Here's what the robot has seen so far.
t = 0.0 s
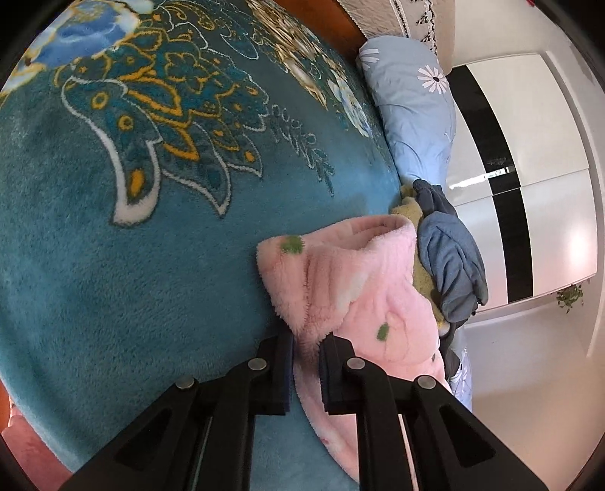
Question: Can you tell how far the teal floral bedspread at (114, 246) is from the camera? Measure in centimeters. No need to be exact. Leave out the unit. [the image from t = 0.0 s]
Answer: 6

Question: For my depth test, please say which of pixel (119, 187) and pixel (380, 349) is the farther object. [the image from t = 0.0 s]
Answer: pixel (380, 349)

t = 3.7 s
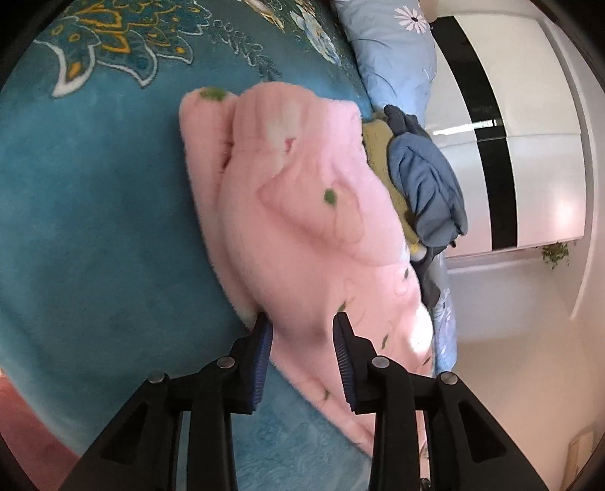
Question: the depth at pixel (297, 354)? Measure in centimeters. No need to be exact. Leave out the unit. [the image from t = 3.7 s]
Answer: 12

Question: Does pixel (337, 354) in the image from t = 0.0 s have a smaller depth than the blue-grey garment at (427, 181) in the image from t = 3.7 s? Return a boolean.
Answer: True

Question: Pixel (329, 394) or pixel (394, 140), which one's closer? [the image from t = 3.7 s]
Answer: pixel (329, 394)

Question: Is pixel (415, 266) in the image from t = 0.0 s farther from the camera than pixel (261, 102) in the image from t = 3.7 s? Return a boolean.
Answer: True

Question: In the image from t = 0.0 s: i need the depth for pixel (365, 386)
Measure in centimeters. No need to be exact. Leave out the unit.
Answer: 7

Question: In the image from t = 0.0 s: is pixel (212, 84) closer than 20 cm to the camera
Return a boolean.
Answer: True

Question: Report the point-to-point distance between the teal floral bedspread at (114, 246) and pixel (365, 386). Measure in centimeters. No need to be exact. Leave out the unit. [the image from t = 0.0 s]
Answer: 10

